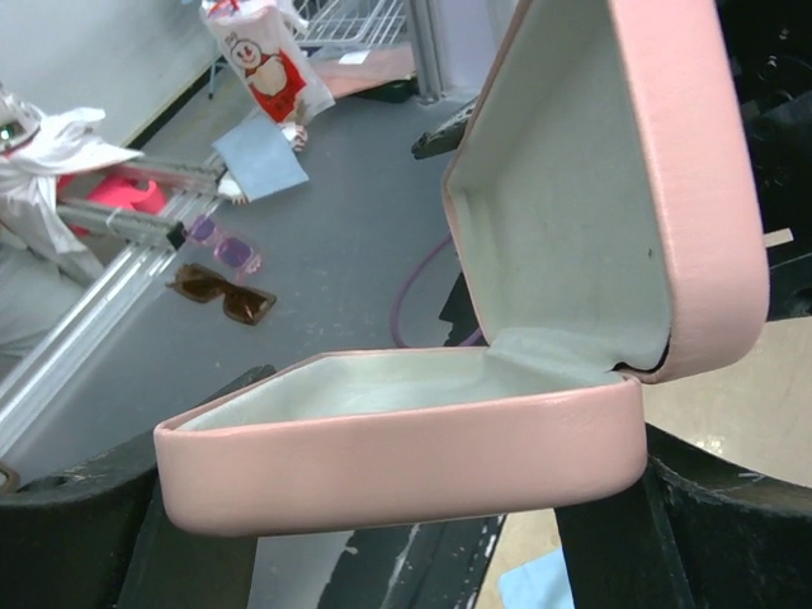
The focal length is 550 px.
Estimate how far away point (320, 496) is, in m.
0.069
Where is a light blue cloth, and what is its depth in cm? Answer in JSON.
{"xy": [533, 580], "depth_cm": 41.2}
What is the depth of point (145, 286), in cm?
69.3
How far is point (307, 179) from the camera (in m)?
0.749
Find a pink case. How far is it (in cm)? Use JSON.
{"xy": [291, 449], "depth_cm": 6.9}
